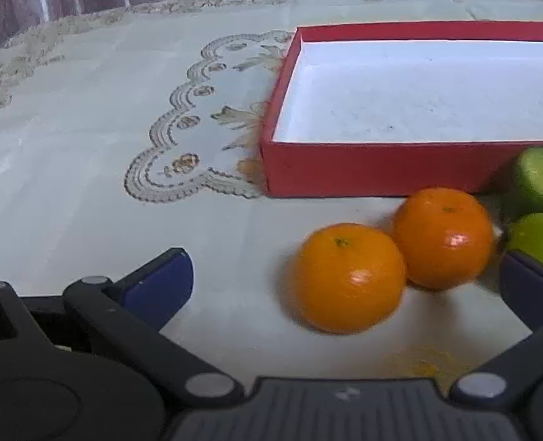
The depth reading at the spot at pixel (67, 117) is 14.3 inches.
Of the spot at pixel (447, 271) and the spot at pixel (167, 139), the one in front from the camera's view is the spot at pixel (447, 271).
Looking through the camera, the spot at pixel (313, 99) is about 12.8 inches away.
